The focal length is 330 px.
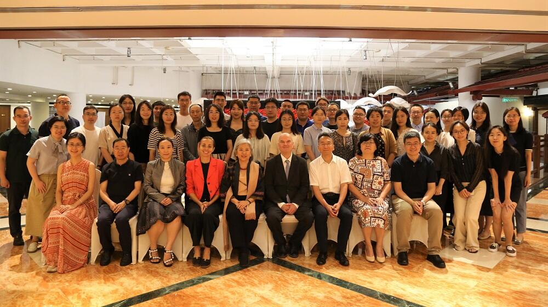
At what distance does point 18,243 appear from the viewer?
11.8 feet

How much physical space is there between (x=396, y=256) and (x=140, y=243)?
2.59 metres

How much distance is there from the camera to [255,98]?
464 cm

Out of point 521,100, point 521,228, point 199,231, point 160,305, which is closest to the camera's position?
point 160,305

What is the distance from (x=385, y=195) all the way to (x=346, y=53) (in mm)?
6530

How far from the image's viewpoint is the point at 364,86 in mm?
14758

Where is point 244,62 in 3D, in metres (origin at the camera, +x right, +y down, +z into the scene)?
(-0.96, -2.98, 10.62)

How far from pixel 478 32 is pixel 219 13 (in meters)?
2.11

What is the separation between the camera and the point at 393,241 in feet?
11.2

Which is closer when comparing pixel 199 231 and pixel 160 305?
pixel 160 305

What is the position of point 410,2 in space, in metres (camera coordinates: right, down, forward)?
(1.10, -1.22, 2.62)

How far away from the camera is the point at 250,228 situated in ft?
10.7

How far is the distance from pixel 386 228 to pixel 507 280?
108 cm

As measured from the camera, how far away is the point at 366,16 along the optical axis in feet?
8.56

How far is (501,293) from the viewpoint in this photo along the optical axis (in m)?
2.62

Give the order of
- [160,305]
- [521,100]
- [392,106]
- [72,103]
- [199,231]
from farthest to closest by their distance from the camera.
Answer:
[521,100] > [72,103] > [392,106] > [199,231] > [160,305]

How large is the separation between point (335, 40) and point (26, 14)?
621cm

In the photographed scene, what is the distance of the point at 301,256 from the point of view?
3387 mm

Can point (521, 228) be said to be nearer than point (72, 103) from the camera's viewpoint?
Yes

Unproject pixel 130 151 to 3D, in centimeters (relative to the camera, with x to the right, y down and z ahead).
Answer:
(-167, -3, 379)

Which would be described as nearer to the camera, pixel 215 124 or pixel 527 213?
pixel 215 124

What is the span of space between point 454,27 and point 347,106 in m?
5.99

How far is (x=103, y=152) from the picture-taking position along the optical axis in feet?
12.3
